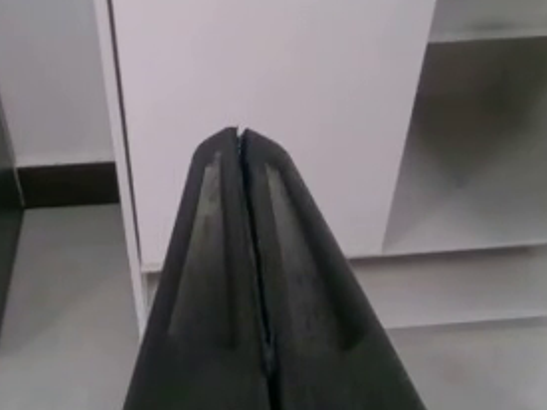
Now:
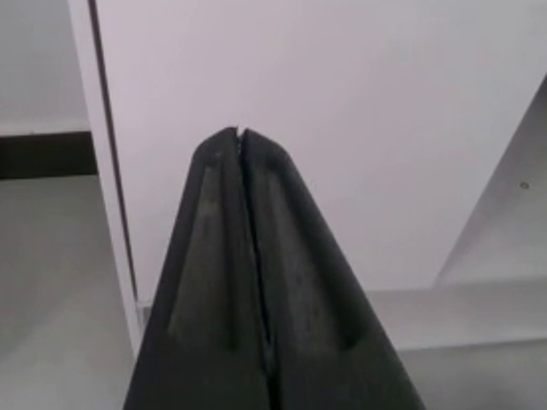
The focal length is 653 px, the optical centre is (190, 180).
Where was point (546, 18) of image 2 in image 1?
[412, 5]
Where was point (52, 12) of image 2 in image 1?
[77, 60]
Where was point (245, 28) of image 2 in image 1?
[210, 16]
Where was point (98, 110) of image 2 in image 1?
[111, 86]
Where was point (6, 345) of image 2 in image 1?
[32, 334]
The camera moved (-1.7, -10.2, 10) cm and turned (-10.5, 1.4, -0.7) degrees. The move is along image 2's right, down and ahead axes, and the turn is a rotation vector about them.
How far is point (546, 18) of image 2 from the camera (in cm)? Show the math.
Match in image 1: (412, 5)
Lens distortion: small
Without the rotation = (412, 5) rotated by (10.5, -1.4, 0.7) degrees = (412, -126)
Disparity in y = -126 - 18 = -144 px
Pixels from centre = -126 - 180 = -306 px
Depth = (focal length × move down - pixels from centre × move ahead) / disparity = (653 × (-10.2) - (-306) × 10) / (-144) = (-6660.6 - (-3060)) / (-144) = -3600.6 / (-144) = 25.0 cm
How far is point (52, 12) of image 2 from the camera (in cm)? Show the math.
Match in image 1: (77, 60)
Lens distortion: small
Without the rotation = (77, 60) rotated by (10.5, -1.4, 0.7) degrees = (56, -72)
Disparity in y = -72 - 12 = -84 px
Pixels from centre = -72 - 180 = -252 px
Depth = (focal length × move down - pixels from centre × move ahead) / disparity = (653 × (-10.2) - (-252) × 10) / (-84) = (-6660.6 - (-2520)) / (-84) = -4140.6 / (-84) = 49.3 cm
